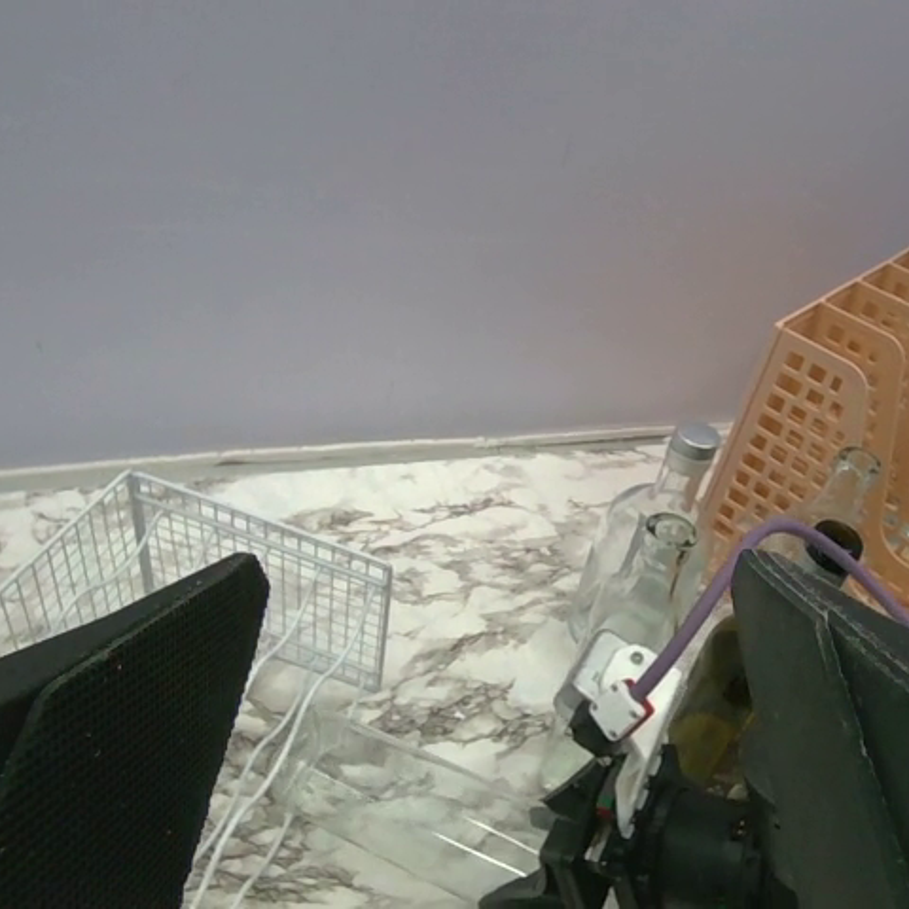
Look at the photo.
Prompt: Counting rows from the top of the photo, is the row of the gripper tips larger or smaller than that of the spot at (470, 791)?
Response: Smaller

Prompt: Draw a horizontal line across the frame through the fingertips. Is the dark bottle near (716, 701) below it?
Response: Yes

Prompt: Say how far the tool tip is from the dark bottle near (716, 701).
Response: Approximately 15.0 inches

